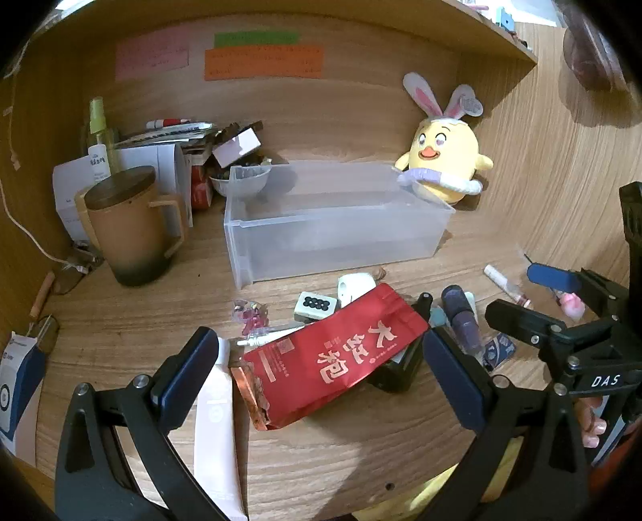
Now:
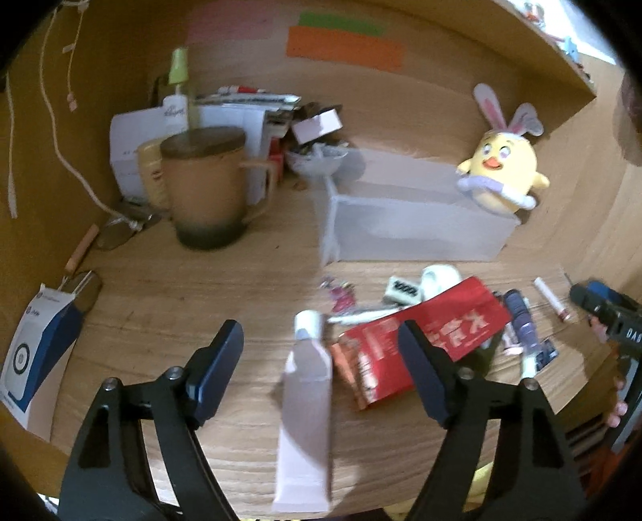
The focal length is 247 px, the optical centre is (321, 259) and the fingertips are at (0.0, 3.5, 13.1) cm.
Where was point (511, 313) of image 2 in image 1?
[447, 313]
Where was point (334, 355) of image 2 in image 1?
[235, 378]
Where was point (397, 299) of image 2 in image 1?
[308, 316]
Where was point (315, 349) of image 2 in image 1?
[218, 374]
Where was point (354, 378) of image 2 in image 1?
[255, 400]
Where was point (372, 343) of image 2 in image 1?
[265, 366]
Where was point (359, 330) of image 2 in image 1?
[256, 353]
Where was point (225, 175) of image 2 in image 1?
[138, 217]
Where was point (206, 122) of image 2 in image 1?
[127, 164]
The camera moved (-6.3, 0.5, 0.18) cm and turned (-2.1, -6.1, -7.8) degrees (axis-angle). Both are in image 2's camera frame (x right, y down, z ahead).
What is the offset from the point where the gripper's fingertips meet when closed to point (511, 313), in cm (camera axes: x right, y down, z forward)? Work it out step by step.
Match in image 1: (447, 313)
Lens distortion: too large to triangulate
Depth ≈ 20.0 cm
Right of the camera ≈ 20.2 cm
Down from the camera ≈ 5.8 cm
From the fingertips = (right, down, depth) - fingertips = (20.2, 5.8, 20.0) - (0.0, 3.5, 13.1) = (20.2, 2.3, 6.9) cm
Is that point where the fingertips would close? no
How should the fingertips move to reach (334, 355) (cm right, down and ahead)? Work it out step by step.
Match in image 1: (235, 378)
Lens distortion: too large to triangulate
Depth ≈ 16.0 cm
Right of the camera ≈ 0.9 cm
Down from the camera ≈ 6.6 cm
From the fingertips = (right, down, depth) - fingertips = (0.9, 6.6, 16.0) - (0.0, 3.5, 13.1) = (0.9, 3.1, 2.9) cm
Is that point where the fingertips would close? no
